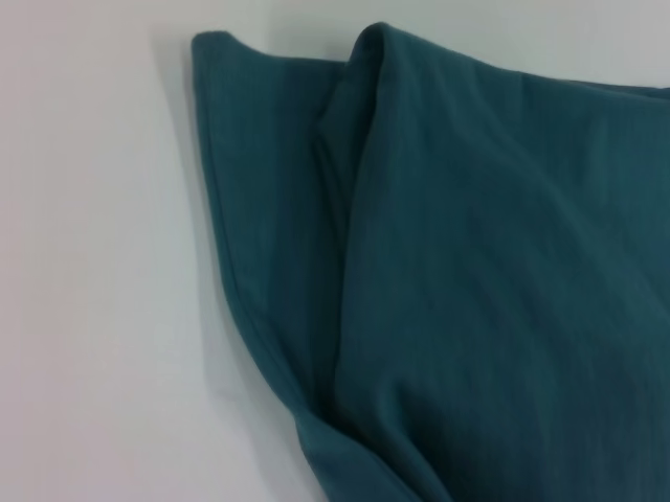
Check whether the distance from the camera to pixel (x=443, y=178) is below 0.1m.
No.

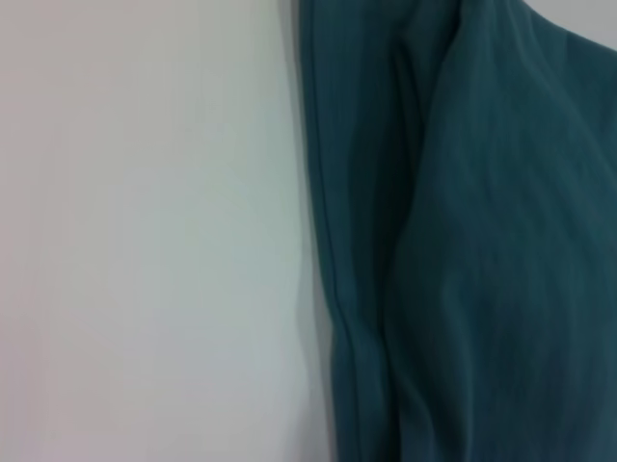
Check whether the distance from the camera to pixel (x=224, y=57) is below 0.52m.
Yes.

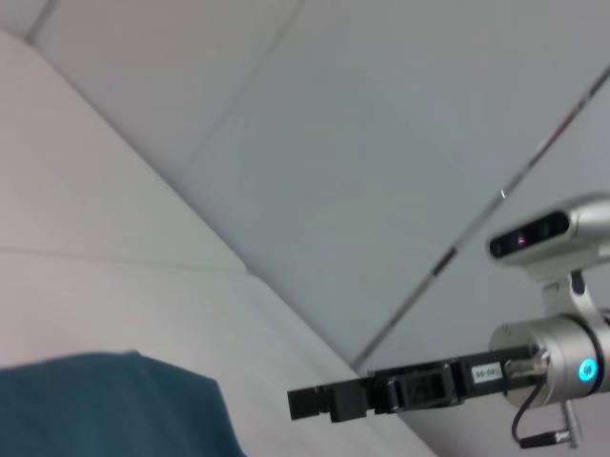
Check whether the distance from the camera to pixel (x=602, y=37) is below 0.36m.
No.

